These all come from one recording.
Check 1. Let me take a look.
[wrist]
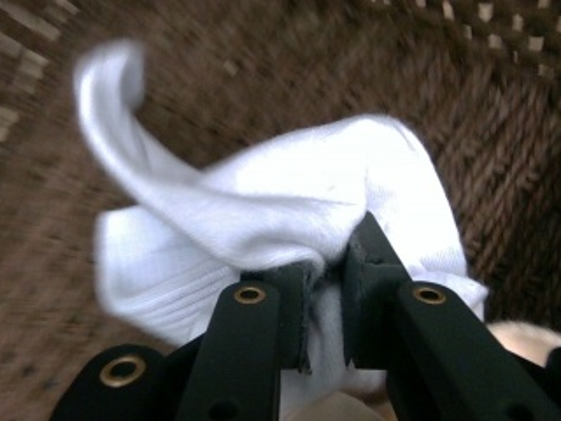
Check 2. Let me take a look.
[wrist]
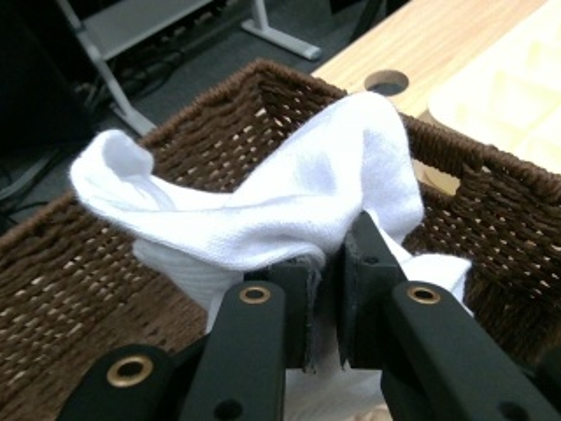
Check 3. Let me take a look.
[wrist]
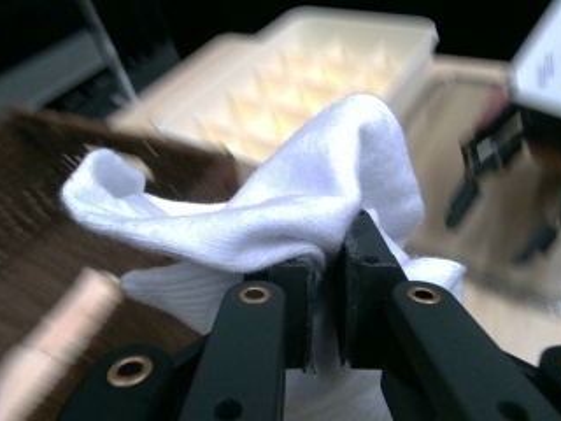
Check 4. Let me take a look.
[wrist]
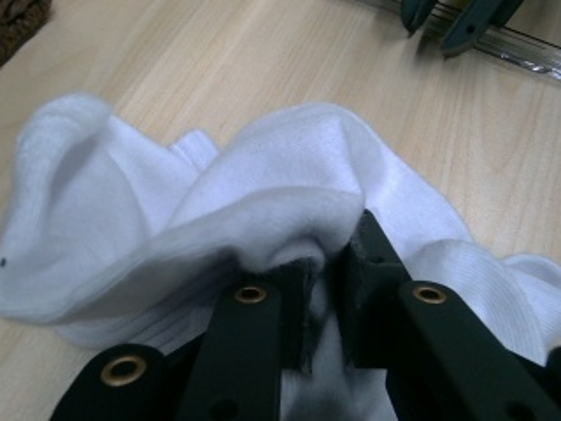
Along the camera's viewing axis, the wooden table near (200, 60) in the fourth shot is 15.9 centimetres out.
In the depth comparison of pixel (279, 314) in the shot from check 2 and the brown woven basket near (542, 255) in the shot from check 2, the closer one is pixel (279, 314) in the shot from check 2.
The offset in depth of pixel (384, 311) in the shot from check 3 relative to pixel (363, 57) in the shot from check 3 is -40.6 centimetres.
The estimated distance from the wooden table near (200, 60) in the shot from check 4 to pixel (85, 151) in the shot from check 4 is 6.8 centimetres.
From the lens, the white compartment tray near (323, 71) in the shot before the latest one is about 48.0 centimetres away.
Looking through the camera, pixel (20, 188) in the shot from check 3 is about 38.4 centimetres away.
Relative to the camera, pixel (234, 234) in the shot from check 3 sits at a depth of 8.8 centimetres.
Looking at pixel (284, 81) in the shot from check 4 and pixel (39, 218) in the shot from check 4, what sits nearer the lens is pixel (39, 218) in the shot from check 4.
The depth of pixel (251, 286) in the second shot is 7.6 centimetres.
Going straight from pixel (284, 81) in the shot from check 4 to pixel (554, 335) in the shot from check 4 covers 12.5 centimetres.
